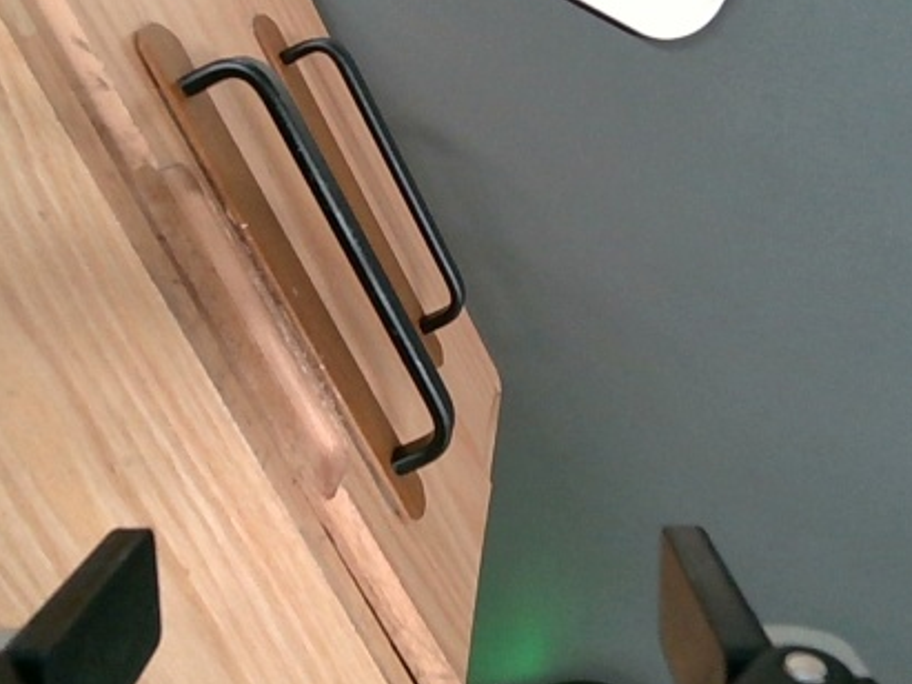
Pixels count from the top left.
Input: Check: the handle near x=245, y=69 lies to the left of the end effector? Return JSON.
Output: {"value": true}
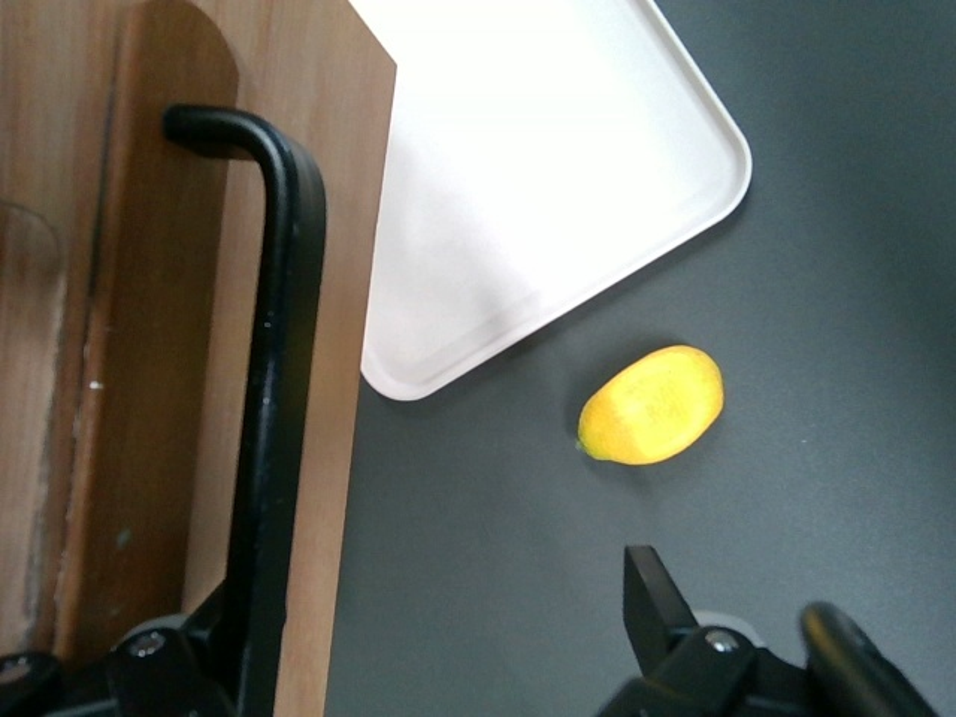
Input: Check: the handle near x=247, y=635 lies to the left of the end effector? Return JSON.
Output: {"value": true}
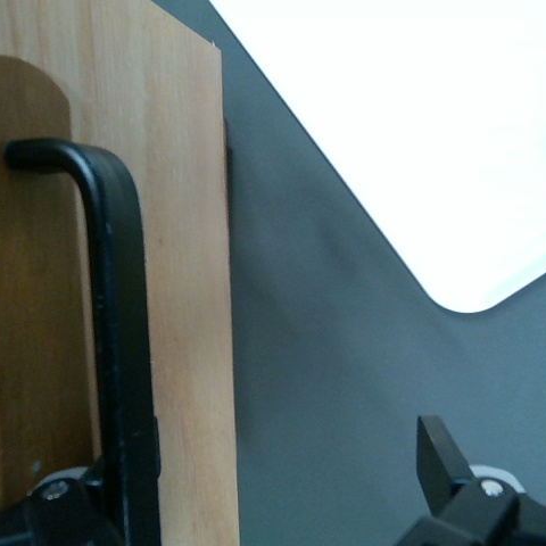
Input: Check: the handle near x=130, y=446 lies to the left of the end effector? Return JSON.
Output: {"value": true}
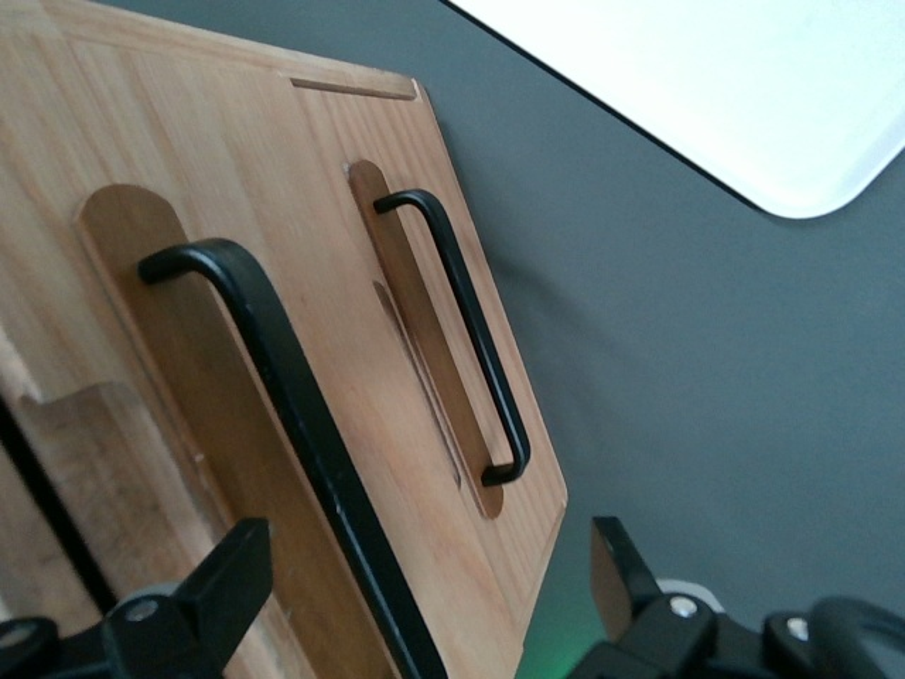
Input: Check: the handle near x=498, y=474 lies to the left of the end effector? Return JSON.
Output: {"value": false}
